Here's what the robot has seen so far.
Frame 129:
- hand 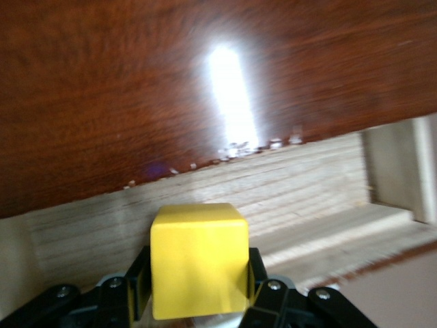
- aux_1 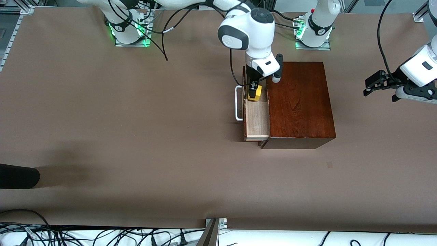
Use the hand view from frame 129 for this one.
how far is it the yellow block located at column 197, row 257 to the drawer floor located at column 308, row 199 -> ~144 millimetres
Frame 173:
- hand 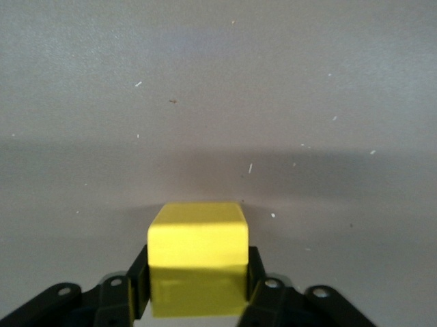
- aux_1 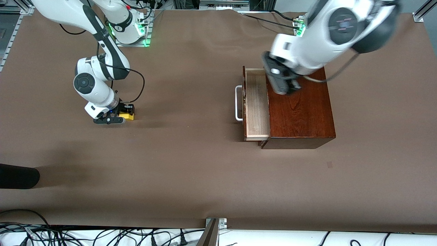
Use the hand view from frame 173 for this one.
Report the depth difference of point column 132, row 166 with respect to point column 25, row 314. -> ~78 millimetres
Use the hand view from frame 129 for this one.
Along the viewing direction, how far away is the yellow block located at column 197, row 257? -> ~132 millimetres
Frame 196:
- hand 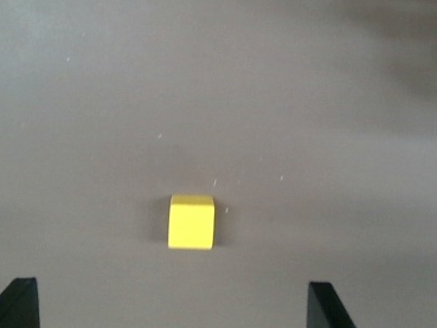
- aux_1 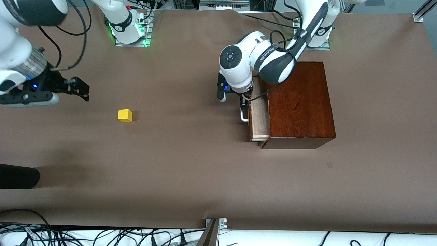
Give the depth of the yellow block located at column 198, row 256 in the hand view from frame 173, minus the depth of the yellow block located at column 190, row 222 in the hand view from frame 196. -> -384 millimetres
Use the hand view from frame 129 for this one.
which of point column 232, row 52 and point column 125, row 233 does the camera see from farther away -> point column 125, row 233
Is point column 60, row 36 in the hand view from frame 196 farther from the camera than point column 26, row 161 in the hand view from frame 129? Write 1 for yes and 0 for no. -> 1
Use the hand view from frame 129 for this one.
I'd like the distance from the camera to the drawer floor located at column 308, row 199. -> ~242 millimetres
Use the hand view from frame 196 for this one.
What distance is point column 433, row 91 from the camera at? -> ~554 millimetres
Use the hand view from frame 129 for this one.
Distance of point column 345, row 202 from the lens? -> ~249 millimetres
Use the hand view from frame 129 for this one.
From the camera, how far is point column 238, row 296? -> ~135 millimetres
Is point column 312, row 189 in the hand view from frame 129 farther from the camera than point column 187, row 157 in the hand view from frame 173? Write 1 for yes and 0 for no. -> 1
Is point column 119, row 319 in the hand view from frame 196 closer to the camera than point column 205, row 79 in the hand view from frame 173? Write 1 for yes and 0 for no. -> 0
